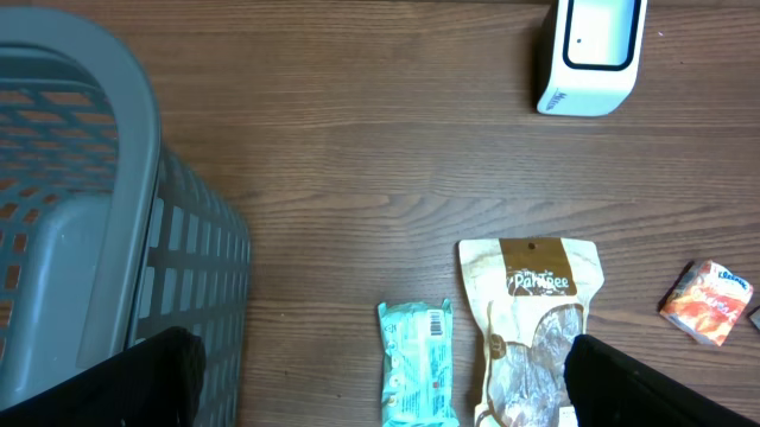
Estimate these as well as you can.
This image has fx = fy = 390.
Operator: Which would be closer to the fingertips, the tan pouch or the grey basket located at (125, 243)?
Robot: grey basket
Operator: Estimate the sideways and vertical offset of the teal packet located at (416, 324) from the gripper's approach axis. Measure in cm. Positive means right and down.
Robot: [3.5, 20.2]
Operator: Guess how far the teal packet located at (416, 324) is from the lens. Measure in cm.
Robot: 39.5
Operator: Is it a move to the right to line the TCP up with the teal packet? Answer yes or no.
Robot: yes
